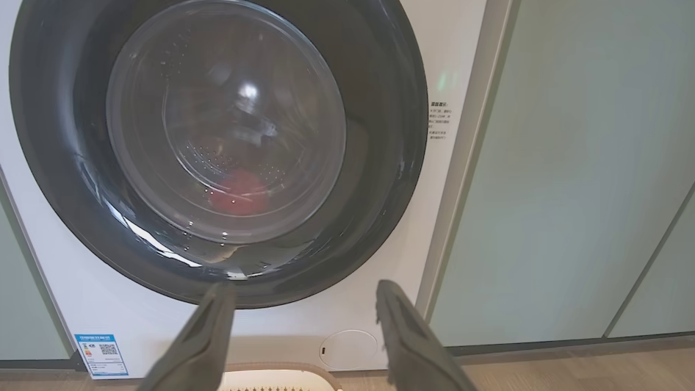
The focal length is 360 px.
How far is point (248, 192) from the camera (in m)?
0.512
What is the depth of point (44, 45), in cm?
36.5
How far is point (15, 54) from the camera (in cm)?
36.1
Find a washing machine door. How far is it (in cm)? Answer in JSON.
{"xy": [220, 141], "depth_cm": 48.0}
